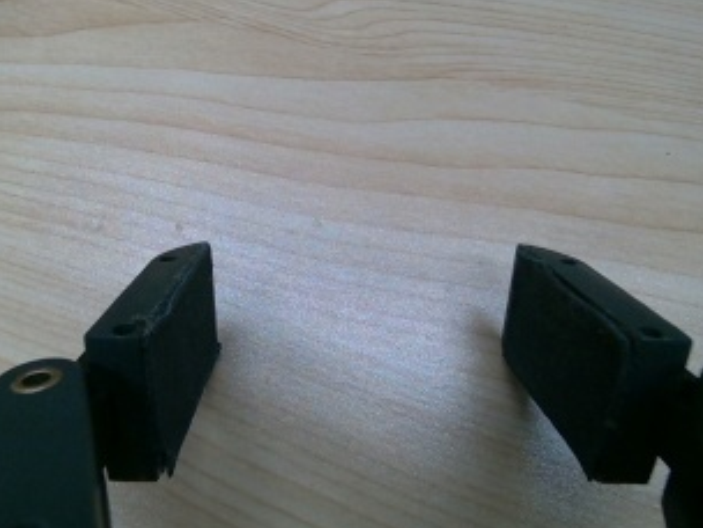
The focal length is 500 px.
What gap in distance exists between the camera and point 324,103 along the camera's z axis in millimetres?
142

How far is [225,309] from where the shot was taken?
11.0cm

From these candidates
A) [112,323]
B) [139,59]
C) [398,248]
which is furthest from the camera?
[139,59]

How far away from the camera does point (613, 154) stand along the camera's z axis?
0.138 metres

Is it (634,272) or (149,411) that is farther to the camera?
(634,272)

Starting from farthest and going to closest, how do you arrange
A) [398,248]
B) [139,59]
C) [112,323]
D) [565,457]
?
[139,59] > [398,248] > [565,457] > [112,323]

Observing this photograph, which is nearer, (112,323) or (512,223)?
(112,323)

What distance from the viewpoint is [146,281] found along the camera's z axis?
0.073 meters

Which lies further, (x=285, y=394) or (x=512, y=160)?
(x=512, y=160)

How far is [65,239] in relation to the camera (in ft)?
0.381

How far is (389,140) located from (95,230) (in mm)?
78

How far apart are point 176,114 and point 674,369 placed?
126mm

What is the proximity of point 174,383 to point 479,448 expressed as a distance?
0.202 ft

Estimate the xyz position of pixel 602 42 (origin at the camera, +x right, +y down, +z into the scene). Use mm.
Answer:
(78, -69, 160)

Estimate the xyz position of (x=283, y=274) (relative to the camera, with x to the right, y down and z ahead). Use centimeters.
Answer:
(-1.6, 0.2, 11.5)

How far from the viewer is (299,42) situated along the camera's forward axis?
6.03 inches

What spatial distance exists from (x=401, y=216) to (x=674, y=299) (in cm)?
6.4

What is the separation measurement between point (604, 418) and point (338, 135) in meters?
0.094

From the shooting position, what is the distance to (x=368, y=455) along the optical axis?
98 millimetres

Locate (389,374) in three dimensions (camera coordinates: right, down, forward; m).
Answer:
(0.008, 0.023, 0.106)

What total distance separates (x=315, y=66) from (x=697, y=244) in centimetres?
11.1

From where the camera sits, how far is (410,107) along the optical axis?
0.467 feet

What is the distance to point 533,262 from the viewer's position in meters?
0.088
